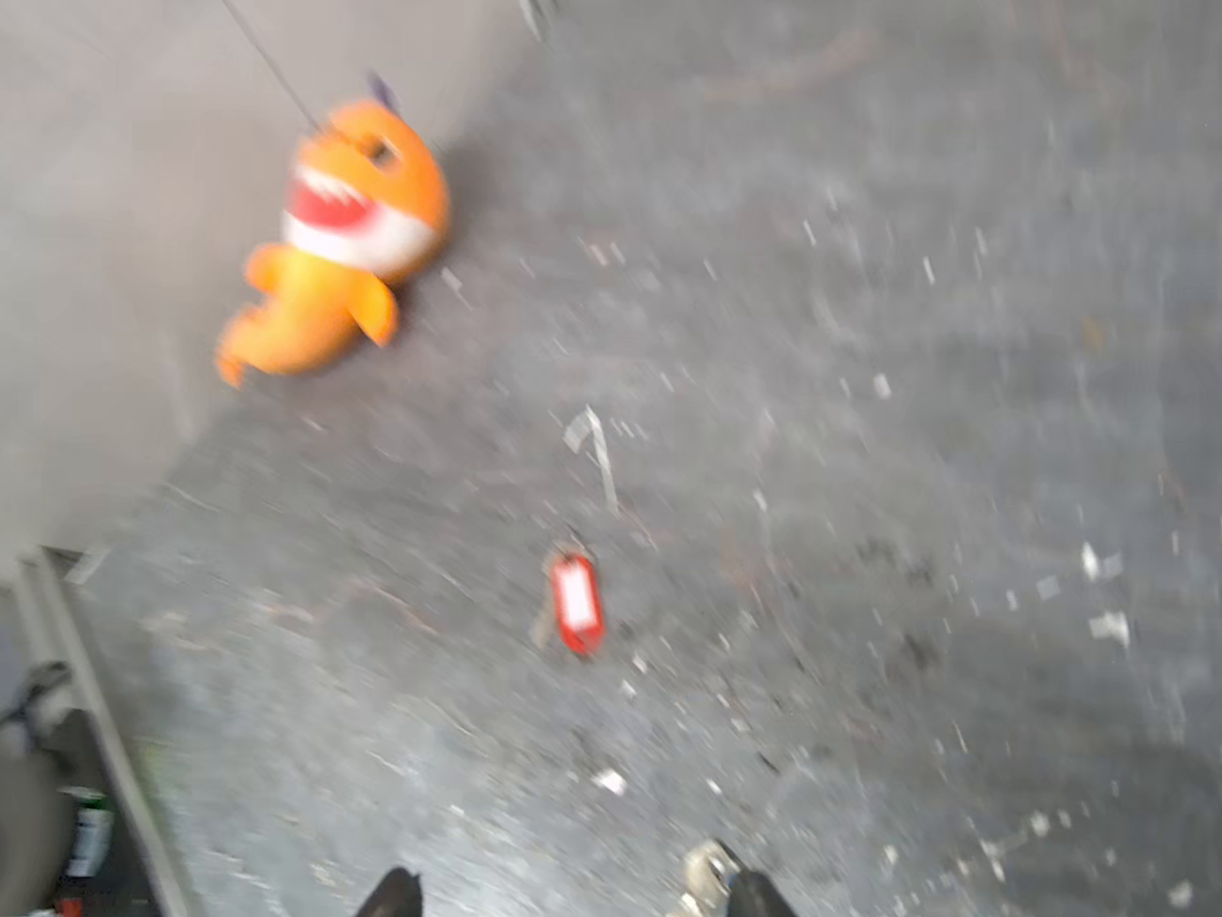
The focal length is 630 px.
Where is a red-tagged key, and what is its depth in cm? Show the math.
Pixel: (573, 576)
Endpoints: (568, 554), (587, 655)
Apparent span = √((587 - 568)² + (655 - 554)²) = 103 px
True span ≈ 5.1 cm
Distance from the camera = focal length · true span / apparent span = 630 · 5.1 / 103 = 31.2 cm
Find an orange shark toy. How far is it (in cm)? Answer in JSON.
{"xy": [366, 219], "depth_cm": 45.8}
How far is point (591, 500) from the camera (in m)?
0.35
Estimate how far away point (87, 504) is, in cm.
60.0
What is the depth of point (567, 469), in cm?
36.7
